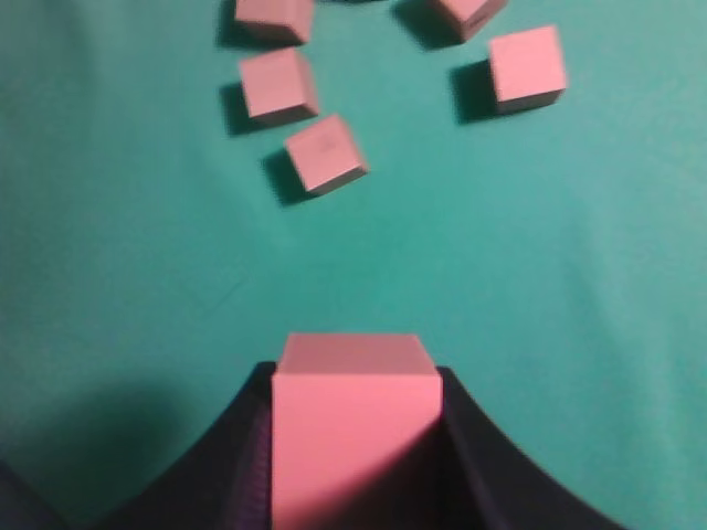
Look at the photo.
Operator: Give me the width of the reddish-pink cube at (327, 159), please.
A) 0.3 inches
B) 0.8 inches
C) 1.3 inches
D) 0.5 inches
Robot: C)
Operator: Please estimate how far the reddish-pink cube at (327, 159) lies from the tilted-looking cube at (283, 21).
A) 2.9 inches
B) 5.8 inches
C) 11.7 inches
D) 23.3 inches
Robot: A)
Operator: Depth of the reddish-pink cube at (327, 159) from the viewer?
A) 112.7 inches
B) 23.5 inches
C) 10.7 inches
D) 51.4 inches
Robot: C)
